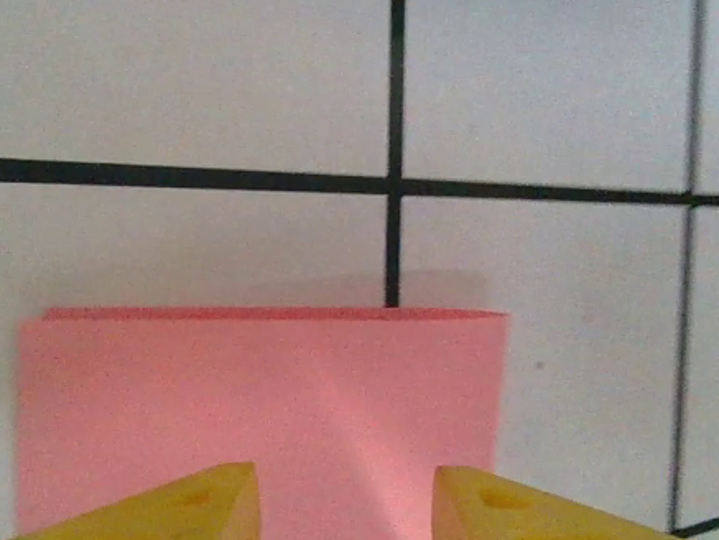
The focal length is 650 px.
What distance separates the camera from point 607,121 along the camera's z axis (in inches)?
6.70

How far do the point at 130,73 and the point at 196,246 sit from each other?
33mm

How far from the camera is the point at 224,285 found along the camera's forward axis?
0.124 metres

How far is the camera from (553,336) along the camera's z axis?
0.167 meters

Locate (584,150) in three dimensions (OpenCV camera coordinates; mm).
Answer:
(57, -30, 167)

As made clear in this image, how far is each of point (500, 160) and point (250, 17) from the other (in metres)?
0.067

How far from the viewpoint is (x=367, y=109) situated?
0.447ft

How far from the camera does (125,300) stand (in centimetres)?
11.6

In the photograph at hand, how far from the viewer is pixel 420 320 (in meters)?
0.147

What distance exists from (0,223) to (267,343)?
0.173ft

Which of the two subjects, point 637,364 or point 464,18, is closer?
point 464,18

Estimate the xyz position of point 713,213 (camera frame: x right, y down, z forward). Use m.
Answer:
(0.104, -0.017, 0.195)

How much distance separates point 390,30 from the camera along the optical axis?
137 millimetres

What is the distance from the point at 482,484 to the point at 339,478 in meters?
0.063

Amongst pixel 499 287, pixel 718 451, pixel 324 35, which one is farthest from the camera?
pixel 718 451

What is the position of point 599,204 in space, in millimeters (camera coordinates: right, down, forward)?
(62, -17, 171)

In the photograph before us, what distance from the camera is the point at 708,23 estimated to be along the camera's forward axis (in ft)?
0.613

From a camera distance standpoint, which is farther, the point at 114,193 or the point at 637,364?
the point at 637,364

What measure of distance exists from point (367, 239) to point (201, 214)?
36mm

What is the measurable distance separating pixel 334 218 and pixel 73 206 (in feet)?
0.166

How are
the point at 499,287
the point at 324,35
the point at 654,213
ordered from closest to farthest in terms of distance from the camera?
the point at 324,35, the point at 499,287, the point at 654,213

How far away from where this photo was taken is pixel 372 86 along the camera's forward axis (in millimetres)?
136

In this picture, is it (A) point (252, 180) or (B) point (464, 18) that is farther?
(B) point (464, 18)
